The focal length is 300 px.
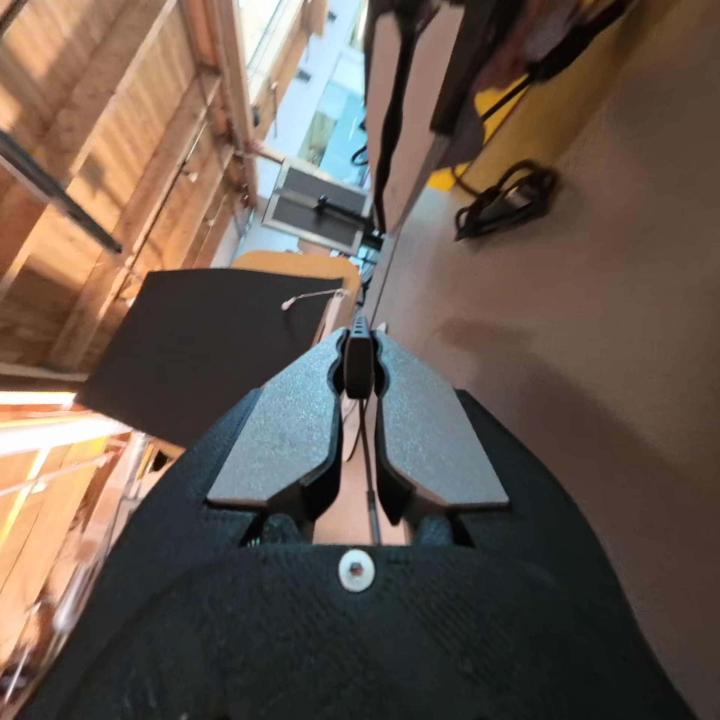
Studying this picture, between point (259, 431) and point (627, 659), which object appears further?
point (259, 431)

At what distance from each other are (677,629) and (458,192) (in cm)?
40.1

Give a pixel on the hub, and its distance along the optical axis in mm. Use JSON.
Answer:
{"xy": [359, 364], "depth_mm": 98}

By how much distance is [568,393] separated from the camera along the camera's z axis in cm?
13.5

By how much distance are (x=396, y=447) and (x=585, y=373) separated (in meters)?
0.105

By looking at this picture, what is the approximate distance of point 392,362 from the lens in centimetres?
10.7

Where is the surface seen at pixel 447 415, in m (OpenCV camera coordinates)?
(0.025, 0.016, 0.086)

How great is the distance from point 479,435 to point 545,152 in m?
0.240

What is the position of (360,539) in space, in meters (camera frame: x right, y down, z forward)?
(0.001, 0.179, 0.300)

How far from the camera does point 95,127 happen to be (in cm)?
269.0

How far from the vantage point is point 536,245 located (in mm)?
191

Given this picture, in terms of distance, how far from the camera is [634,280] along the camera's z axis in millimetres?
124

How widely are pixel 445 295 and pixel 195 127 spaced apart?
18.161ft

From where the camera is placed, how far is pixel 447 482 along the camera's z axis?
0.223 feet

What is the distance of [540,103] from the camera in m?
0.247

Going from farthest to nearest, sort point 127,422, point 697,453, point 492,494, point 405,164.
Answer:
point 127,422, point 405,164, point 697,453, point 492,494

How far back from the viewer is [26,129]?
2.438 meters

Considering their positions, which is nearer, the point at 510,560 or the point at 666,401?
the point at 510,560
